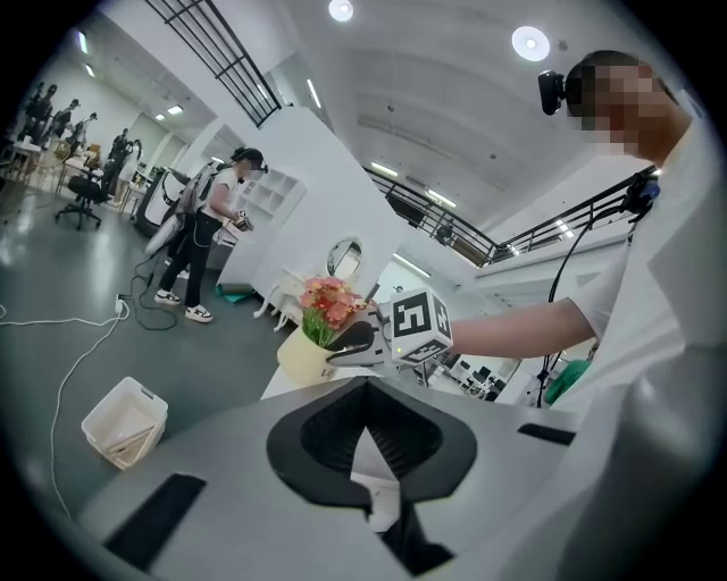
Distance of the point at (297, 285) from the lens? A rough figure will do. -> Around 1.99 m.
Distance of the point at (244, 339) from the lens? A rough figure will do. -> Around 1.56 m.
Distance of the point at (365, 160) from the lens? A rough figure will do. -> Around 6.42 m.
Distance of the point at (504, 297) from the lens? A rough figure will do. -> Around 3.24 m.
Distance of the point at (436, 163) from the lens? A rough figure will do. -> Around 4.87 m.
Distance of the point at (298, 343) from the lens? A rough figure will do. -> Around 0.28 m.
